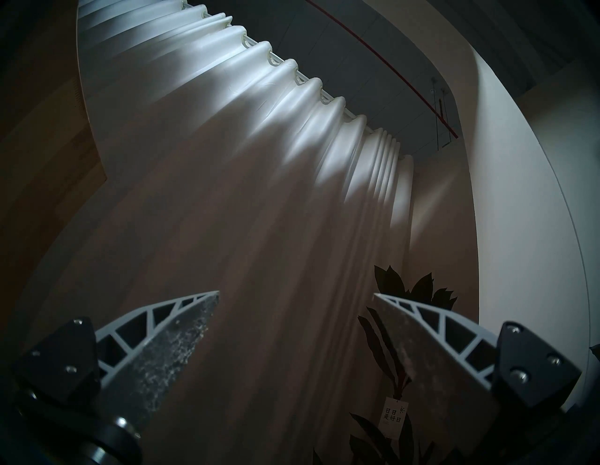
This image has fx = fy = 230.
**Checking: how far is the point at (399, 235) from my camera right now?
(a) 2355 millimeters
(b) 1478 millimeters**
b

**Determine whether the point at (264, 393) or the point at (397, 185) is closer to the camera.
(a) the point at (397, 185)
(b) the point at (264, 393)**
b

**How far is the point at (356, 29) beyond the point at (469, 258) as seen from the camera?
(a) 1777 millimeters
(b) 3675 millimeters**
a

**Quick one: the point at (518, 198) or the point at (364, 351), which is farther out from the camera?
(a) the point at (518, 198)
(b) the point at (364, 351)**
b

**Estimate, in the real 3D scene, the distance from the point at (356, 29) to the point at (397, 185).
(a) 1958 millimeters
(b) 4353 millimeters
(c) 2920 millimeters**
c

